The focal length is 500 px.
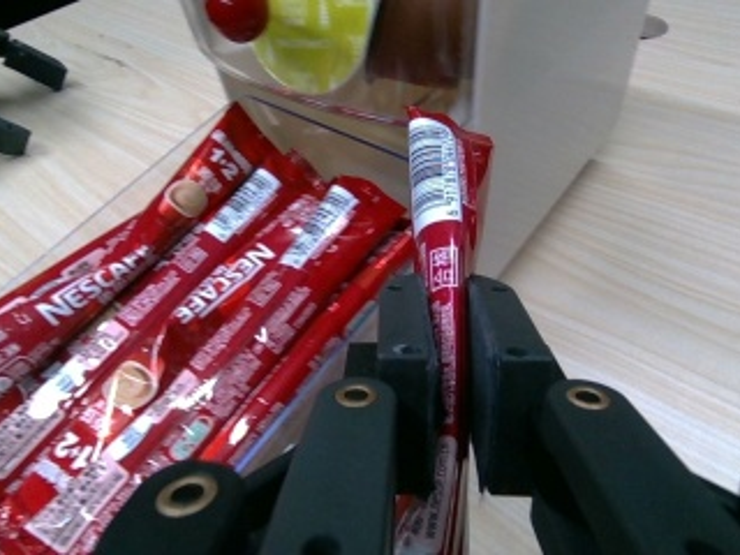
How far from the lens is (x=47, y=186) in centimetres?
34.4

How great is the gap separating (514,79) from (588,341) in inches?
4.71

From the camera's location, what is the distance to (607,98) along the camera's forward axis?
0.767 feet

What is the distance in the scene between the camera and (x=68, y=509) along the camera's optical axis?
13.3cm

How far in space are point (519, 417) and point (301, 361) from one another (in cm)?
7.9

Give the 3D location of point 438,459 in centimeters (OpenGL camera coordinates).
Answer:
(1.1, -2.9, -8.1)

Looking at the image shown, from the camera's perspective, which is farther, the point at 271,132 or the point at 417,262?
the point at 271,132

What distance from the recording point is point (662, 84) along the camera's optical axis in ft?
1.076

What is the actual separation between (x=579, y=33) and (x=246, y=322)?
0.149 meters

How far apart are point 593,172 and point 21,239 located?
33.7 cm

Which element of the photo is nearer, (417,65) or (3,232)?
(417,65)

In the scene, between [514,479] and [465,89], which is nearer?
[514,479]

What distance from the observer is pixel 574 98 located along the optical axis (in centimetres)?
19.7

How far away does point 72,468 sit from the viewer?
0.139 metres

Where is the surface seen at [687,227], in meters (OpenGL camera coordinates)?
(0.160, 0.025, -0.244)

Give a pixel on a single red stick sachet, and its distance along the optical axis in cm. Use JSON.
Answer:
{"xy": [440, 218], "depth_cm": 10.4}

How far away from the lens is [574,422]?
61 mm

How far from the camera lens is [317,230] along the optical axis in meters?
0.167
